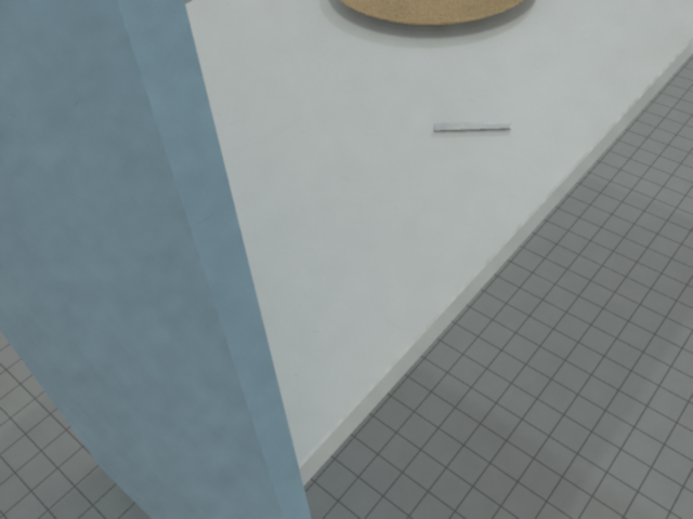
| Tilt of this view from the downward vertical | 43 degrees |
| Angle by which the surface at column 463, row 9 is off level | 0 degrees |
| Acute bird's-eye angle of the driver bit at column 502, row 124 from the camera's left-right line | 2 degrees |
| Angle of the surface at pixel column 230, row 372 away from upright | 0 degrees |
